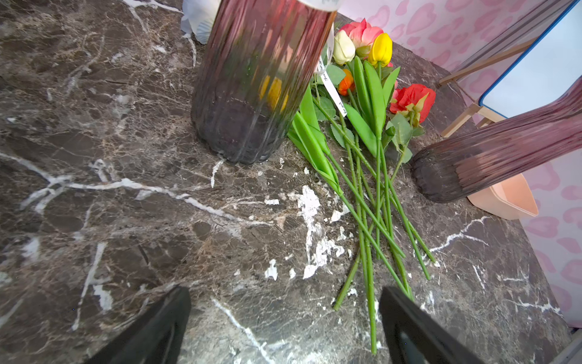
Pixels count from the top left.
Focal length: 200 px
(1) If the gripper visits the orange tulip seen at column 346, row 84 and then comes home, is the homeward part of the trip rightward as seen from the wrist camera? Format: JSON
Solution: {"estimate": "no"}
(2) If the robot turned its wrist camera as little as possible so that the red rose seen at column 409, row 95 ended up dead centre, would it turn right or left? Format: JSON
Solution: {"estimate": "right"}
(3) Would a gripper nudging the red rose seen at column 409, row 95 straight to the image's closest side edge push it left or right? Format: JSON
Solution: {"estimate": "right"}
